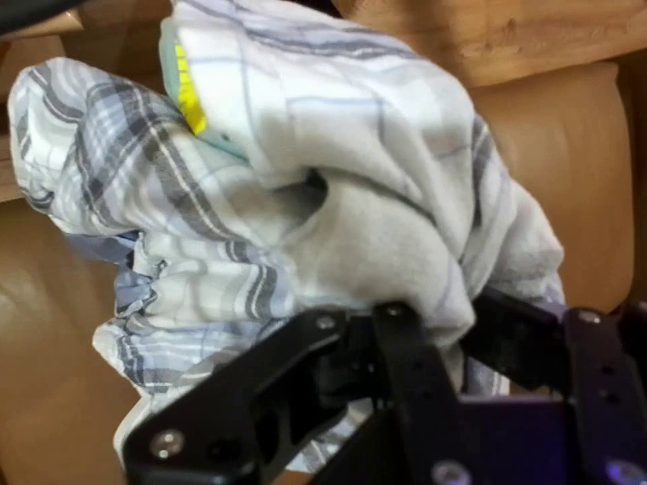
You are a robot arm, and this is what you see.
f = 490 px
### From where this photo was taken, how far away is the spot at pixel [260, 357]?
Roughly 10.8 cm.

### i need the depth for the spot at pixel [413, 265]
It's 12.6 cm away.

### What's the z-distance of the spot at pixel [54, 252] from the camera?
Roughly 54.0 cm.

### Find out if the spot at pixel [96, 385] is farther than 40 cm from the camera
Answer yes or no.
Yes.

